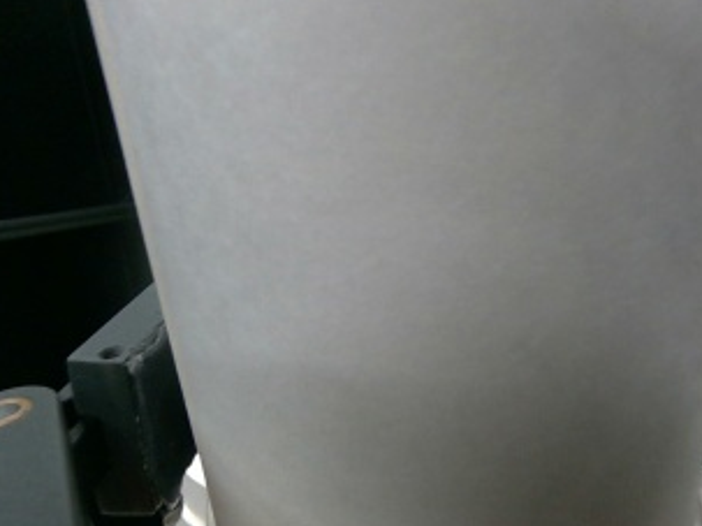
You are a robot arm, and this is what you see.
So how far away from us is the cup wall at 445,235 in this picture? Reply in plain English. It's 4.3cm away.
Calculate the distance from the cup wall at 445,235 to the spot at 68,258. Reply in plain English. I get 131.5cm.
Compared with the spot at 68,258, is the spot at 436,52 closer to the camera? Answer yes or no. yes
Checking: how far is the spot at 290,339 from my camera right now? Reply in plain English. About 5.0cm.
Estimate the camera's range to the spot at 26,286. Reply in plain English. Approximately 111.5cm.
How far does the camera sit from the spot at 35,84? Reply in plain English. I'd estimate 116.1cm.
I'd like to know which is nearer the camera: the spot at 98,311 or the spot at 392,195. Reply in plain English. Should be the spot at 392,195.
